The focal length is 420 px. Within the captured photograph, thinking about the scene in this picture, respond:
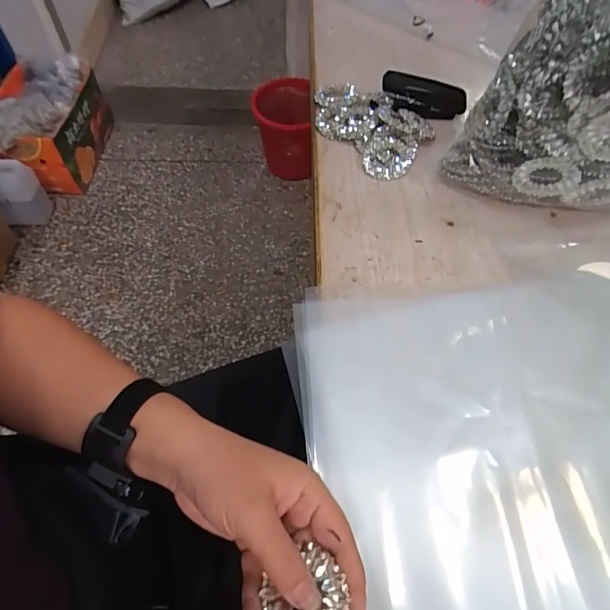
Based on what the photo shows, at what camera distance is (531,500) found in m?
0.33

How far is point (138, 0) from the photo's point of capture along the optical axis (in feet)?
6.32

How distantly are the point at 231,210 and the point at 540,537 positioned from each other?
51.52 inches

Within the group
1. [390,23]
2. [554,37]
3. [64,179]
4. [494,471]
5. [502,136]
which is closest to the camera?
[494,471]

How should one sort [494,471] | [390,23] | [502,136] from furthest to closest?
1. [390,23]
2. [502,136]
3. [494,471]

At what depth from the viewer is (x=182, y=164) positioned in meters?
1.56

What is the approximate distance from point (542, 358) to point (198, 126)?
1639 mm

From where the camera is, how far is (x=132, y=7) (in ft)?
6.36

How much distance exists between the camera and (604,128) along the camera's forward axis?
363mm

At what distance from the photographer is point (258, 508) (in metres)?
0.25

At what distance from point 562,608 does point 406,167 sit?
433 millimetres

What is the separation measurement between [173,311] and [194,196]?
457 millimetres

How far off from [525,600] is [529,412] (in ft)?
0.45

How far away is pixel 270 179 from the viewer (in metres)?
1.53

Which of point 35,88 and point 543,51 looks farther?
point 35,88

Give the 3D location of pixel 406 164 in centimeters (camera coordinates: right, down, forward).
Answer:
(12.1, -16.8, 50.4)

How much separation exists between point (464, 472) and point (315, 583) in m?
0.15

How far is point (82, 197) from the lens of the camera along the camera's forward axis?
1443 millimetres

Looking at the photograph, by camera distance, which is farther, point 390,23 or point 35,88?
point 35,88

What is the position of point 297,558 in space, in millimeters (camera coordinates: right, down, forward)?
(-4, 148, 247)

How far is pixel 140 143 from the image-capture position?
1.59m

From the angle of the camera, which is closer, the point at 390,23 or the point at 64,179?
the point at 390,23

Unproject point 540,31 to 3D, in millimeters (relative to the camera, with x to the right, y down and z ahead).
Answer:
(215, -249, 386)
